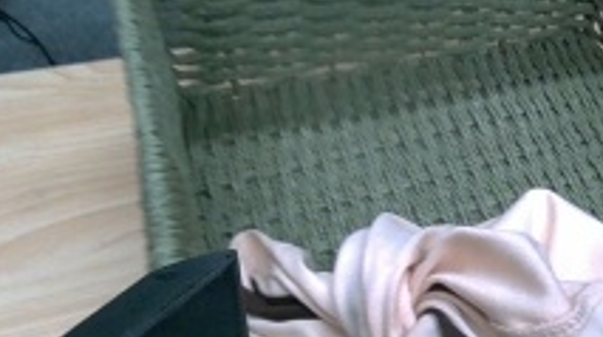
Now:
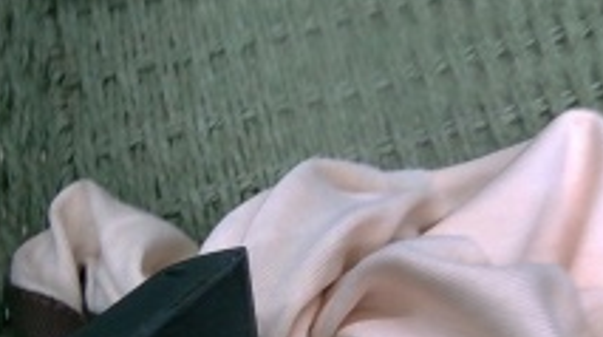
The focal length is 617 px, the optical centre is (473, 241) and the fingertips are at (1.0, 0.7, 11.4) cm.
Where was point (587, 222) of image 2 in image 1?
[551, 248]
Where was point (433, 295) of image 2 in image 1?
[477, 250]
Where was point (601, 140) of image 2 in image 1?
[554, 204]
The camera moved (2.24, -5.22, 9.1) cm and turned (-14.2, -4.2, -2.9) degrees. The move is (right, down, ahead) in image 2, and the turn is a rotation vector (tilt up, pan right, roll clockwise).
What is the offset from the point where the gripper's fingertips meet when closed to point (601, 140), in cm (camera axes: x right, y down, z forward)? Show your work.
Match in image 1: (554, 204)
Lens distortion: small
Corrected for the turn = (554, 204) rotated by (14.2, 4.2, 2.9) degrees = (612, 49)
Disparity in y = 49 - 140 = -91 px
Pixels from centre = 49 - 241 = -192 px
Depth = (focal length × move down - pixels from centre × move ahead) / disparity = (617 × (-5.22) - (-192) × 9.1) / (-91) = (-3220.74 - (-1747.2)) / (-91) = -1473.54 / (-91) = 16.2 cm
Right of the camera = (x - centre x) × depth / focal length = (601 - 473) × 16.2 / 617 = 3.4 cm
Down from the camera = (y - centre y) × depth / focal length = (140 - 241) × 16.2 / 617 = -2.7 cm
From the fingertips = (right, down, depth) - fingertips = (3.4, -2.7, 16.2) - (1.0, 0.7, 11.4) = (2.4, -3.4, 4.8) cm
Is that point where the fingertips would close? no
